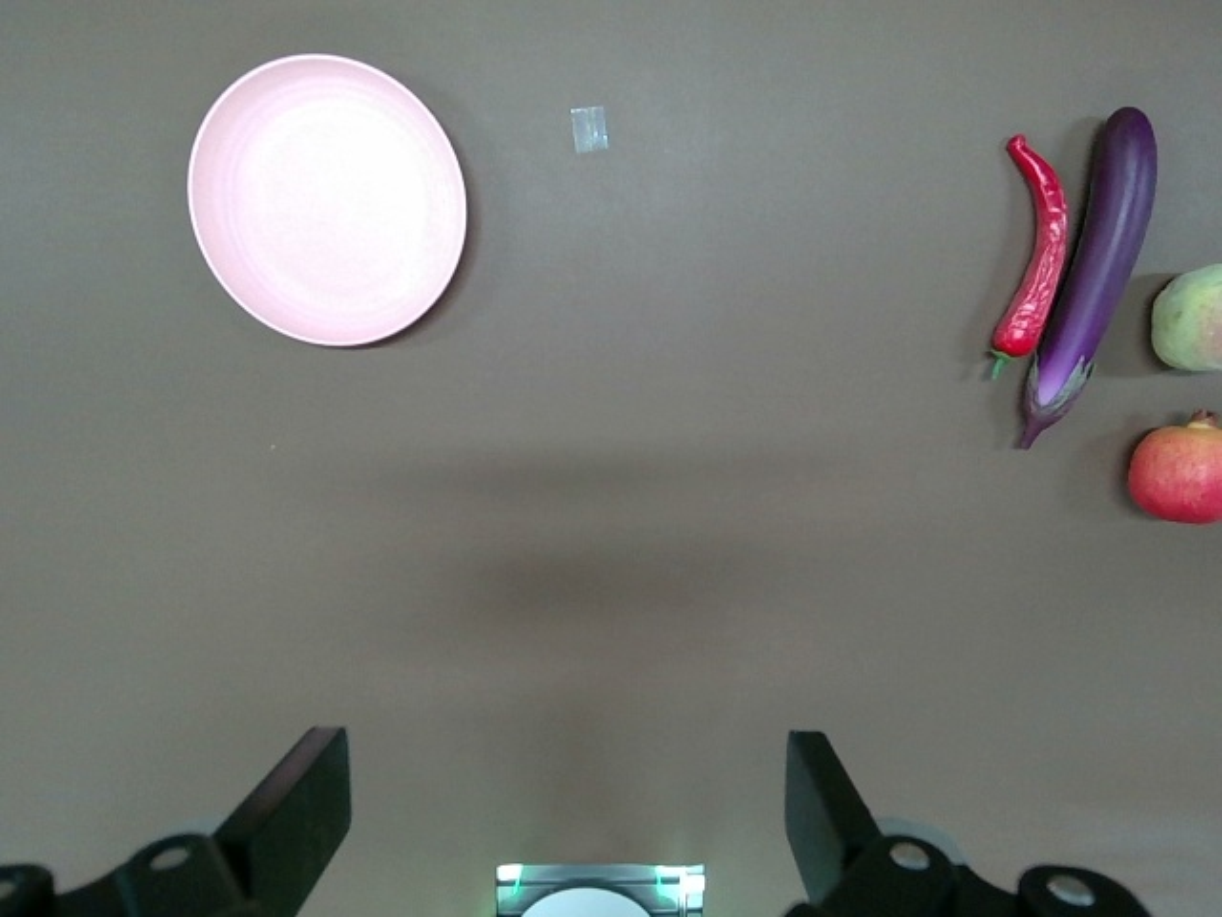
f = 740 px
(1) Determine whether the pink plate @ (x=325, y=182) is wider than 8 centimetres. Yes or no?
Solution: Yes
